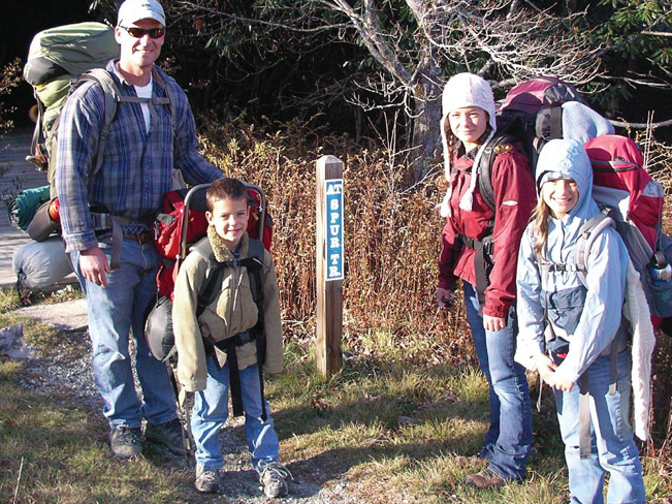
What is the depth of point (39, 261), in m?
3.973
